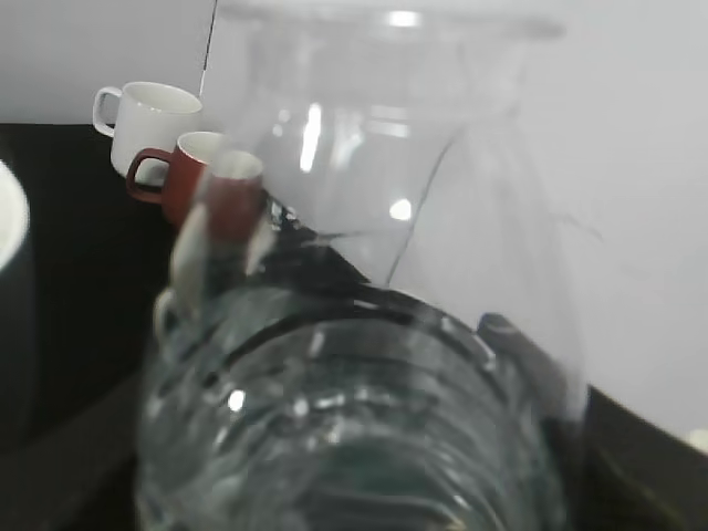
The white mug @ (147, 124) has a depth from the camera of 565 mm.
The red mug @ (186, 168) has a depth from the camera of 501 mm.
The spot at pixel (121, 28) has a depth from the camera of 708 mm.
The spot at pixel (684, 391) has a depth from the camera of 387 mm.
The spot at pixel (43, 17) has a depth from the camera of 655 mm.
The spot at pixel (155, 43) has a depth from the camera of 740 mm.
